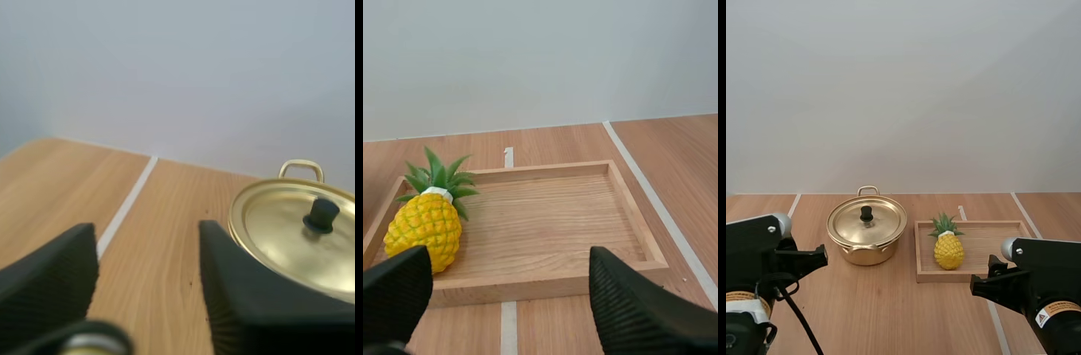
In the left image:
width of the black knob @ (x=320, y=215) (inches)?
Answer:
0.9
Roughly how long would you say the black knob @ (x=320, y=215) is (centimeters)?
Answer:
3.3
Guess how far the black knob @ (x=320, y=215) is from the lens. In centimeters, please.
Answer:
27.8
